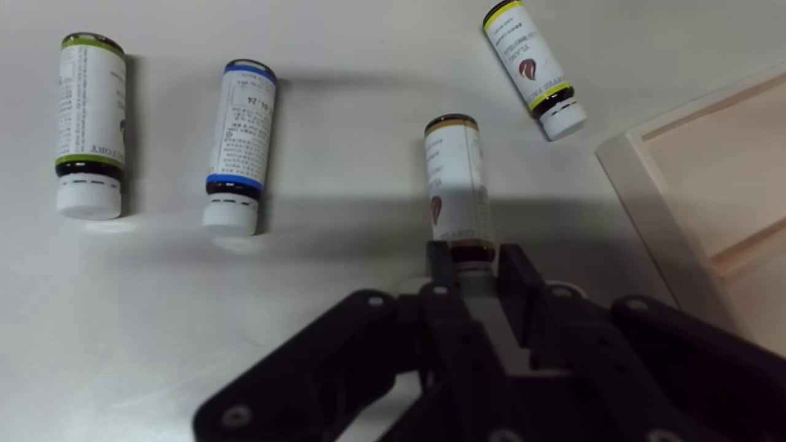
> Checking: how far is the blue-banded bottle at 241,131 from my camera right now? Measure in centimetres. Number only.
19.1
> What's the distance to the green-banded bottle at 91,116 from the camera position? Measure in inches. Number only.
7.2
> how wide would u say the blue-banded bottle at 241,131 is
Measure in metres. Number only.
0.023
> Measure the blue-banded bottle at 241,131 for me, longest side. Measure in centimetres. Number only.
7.9
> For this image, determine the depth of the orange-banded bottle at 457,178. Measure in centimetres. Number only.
18.6
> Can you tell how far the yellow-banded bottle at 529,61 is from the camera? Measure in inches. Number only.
9.4
